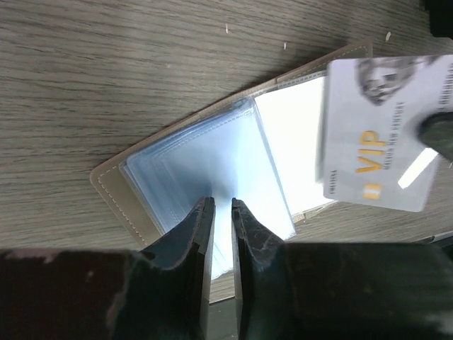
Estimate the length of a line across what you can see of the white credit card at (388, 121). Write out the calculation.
Physical size ≈ 7.8 cm
Edges: (387, 206), (389, 57)
Size in pixels = √((389 − 387)² + (206 − 57)²) = 149 px
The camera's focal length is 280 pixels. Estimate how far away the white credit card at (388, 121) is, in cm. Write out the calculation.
Distance = focal length × physical size ÷ size in pixels = 280 × 7.8 ÷ 149 = 14.7 cm
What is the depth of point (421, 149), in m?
0.132
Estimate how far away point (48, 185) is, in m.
0.118
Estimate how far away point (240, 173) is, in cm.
15.0
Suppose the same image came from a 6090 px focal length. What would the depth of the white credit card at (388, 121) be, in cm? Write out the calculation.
Distance = focal length × physical size ÷ size in pixels = 6090 × 7.8 ÷ 149 = 318.8 cm
